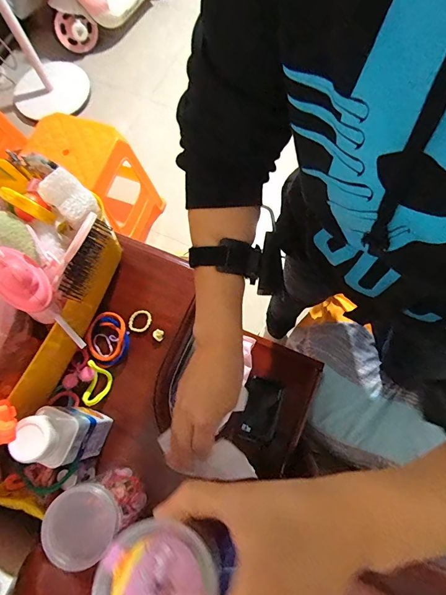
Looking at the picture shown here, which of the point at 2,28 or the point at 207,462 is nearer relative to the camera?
the point at 207,462

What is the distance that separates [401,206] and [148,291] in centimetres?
36.5

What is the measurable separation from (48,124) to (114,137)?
0.691 ft

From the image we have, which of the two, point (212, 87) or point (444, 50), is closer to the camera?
point (444, 50)

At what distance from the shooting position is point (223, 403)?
0.383m

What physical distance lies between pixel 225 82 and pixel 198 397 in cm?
30.8

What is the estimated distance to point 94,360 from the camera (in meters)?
0.457

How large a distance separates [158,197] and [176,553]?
51.20 inches

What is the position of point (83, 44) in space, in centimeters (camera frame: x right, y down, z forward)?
(-63.2, -114.8, 162.5)

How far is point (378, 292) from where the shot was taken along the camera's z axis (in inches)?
15.82

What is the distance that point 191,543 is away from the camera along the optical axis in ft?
0.659

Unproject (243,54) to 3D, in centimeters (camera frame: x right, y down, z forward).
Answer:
(1.8, -21.1, 31.0)

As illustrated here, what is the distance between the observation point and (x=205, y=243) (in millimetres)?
382

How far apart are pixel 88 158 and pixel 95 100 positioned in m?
0.733

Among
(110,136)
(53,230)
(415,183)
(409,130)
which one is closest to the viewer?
(409,130)

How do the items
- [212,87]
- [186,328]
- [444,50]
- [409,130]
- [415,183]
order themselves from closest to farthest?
1. [444,50]
2. [409,130]
3. [415,183]
4. [212,87]
5. [186,328]

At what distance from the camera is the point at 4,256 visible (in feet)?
1.008

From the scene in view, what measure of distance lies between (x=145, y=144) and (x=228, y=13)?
4.583ft

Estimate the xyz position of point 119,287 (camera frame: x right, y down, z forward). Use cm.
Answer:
(-14.8, -1.5, 50.9)

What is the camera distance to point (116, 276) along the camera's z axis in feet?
1.665

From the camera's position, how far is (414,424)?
0.740m

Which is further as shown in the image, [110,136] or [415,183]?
[110,136]

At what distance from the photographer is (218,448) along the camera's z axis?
0.409 m
